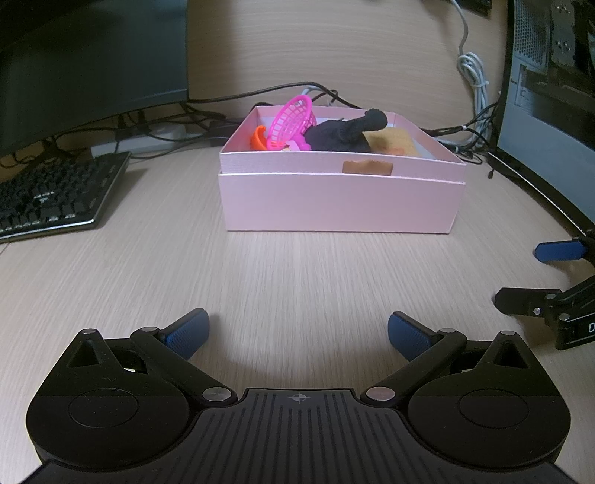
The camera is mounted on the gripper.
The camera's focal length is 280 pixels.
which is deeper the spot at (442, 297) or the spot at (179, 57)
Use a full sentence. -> Of the spot at (442, 297) and the spot at (179, 57), the one farther from the camera is the spot at (179, 57).
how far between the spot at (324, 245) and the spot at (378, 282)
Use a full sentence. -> A string stretched from the spot at (324, 245) to the spot at (378, 282) would measure 2.0 inches.
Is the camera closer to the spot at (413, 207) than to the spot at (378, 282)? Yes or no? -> no
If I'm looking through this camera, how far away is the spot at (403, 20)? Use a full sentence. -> The distance between the lens and the spot at (403, 20) is 13.0 inches.
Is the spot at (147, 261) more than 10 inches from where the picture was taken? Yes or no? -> no
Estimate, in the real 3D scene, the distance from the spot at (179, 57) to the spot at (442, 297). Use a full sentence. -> The straight-line distance between the spot at (179, 57) and the spot at (442, 297) is 15.2 inches.
